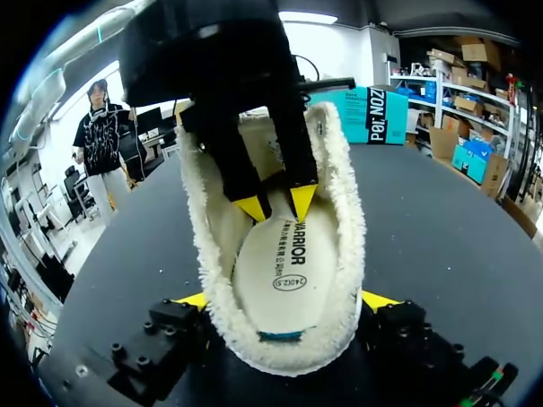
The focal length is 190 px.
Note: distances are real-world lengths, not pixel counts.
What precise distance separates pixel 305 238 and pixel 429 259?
10.9cm

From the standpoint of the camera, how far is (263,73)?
86mm

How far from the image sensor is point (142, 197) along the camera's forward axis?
0.953ft

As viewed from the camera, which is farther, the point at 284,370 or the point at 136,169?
the point at 136,169

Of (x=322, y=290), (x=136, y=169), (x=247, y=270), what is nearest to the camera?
(x=322, y=290)

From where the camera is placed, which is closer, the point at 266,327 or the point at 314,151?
the point at 266,327

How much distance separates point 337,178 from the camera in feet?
0.309

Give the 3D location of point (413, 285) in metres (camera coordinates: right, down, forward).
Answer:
(0.099, 0.056, 0.095)

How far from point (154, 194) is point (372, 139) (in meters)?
0.488

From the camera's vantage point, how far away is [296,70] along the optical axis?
0.090 meters

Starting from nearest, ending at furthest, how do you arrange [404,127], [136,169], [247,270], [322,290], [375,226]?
[322,290] < [247,270] < [375,226] < [404,127] < [136,169]

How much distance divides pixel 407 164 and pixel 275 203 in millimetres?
302

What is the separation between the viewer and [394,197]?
0.194 m

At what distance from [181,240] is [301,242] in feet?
0.403

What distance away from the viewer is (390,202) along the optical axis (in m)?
0.186

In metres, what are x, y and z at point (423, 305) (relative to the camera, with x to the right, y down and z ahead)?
(0.098, 0.064, 0.079)

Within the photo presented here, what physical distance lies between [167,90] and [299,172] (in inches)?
4.01

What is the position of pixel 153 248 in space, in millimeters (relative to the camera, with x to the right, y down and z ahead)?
(-123, 43, 164)

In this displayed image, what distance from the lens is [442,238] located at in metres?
0.123

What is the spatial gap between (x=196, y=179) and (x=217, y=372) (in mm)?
110

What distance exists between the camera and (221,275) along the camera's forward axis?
79mm

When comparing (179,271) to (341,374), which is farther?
(179,271)

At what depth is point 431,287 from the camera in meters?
0.088
